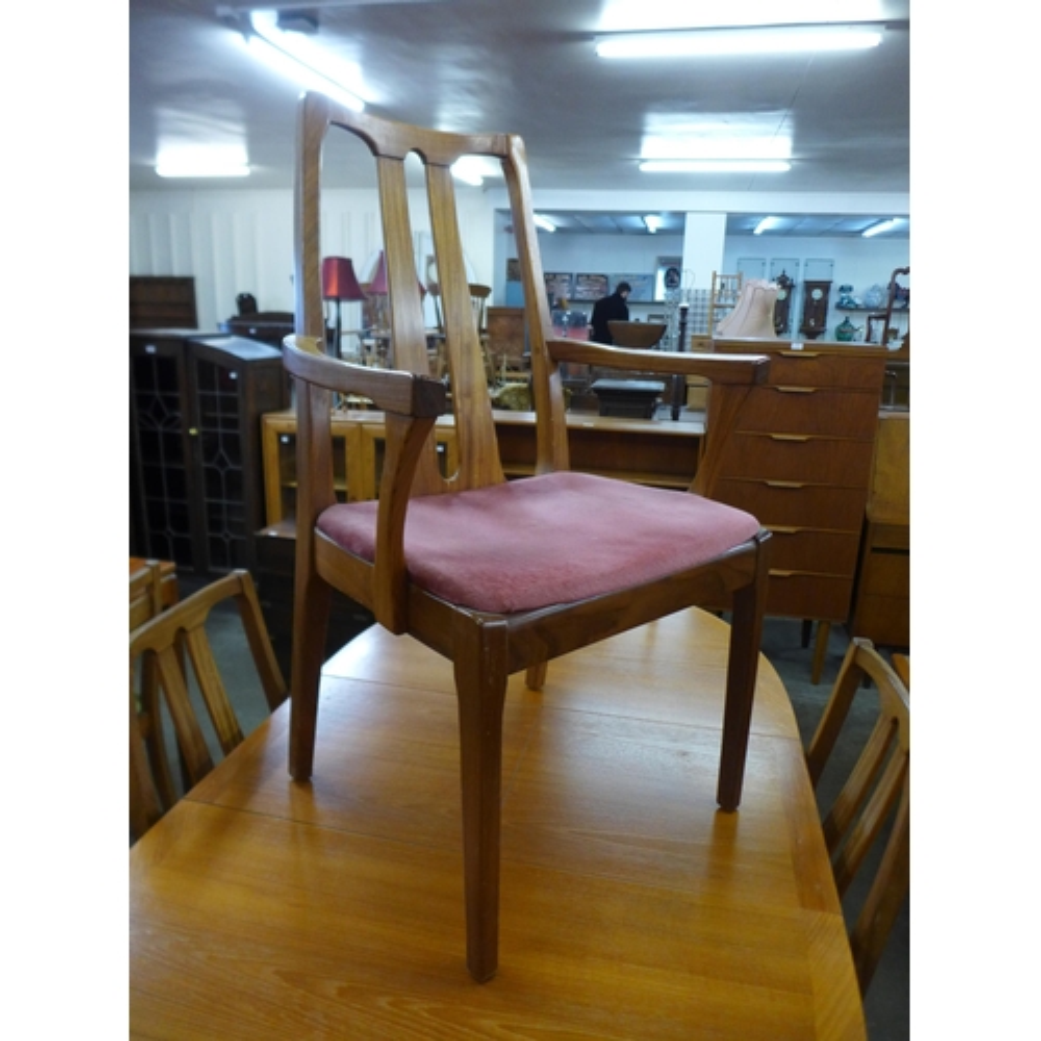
What depth would a depth sensor at the camera report for the teak dining chair at column 477, row 519?
1.35 m
I need the width of the chair leg at column 481, row 783.
0.04 m
Estimate the physical length of the teak dining chair at column 477, row 519 from the picture.
1.11 m
In the real world, how long is the chair leg at column 481, row 783?
0.38 m
the teak dining chair at column 477, row 519 how wide
0.63 m
Quick one: depth of the chair leg at column 481, row 783?
1.12 m
